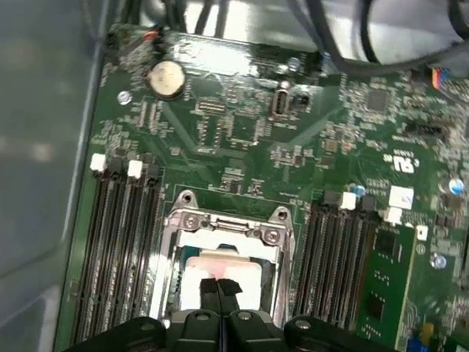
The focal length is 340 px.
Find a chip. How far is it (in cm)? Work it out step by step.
Position in the image: (378, 98)
Opposite edges: (367, 98), (387, 103)
Span in pixels = √((387 - 367)² + (103 - 98)²) = 21 px
True span ≈ 1.2 cm
Depth = focal length · true span / span in pixels = 340 · 1.2 / 21 = 19.4 cm
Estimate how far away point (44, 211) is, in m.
0.16
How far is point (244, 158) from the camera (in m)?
0.19
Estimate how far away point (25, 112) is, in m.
0.13
